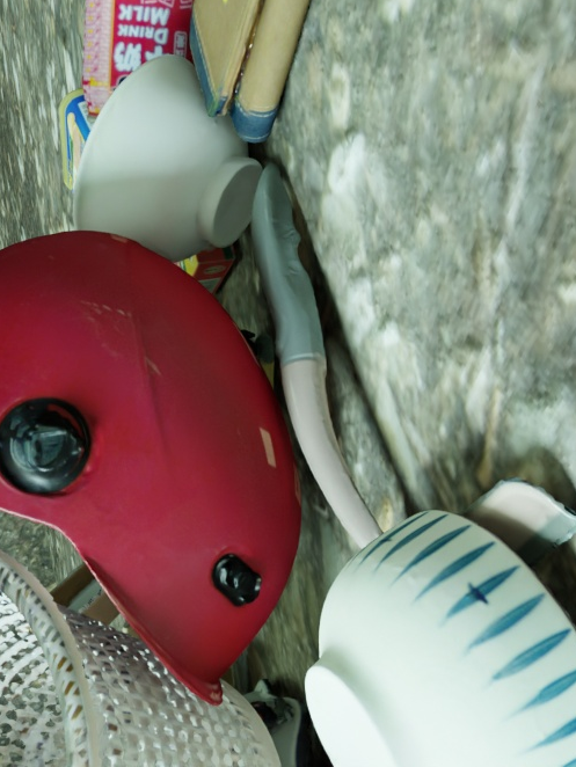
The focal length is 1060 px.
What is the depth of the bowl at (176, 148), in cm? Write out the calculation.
Edge pixels: (170, 54), (171, 261)
Physical size ~ 11.1 cm
Size in the image = sqrt((171 - 170)**2 + (261 - 54)**2) = 207 px
Distance from the camera = focal length * physical size / size in the image = 1060 * 11.1 / 207 = 56.8 cm
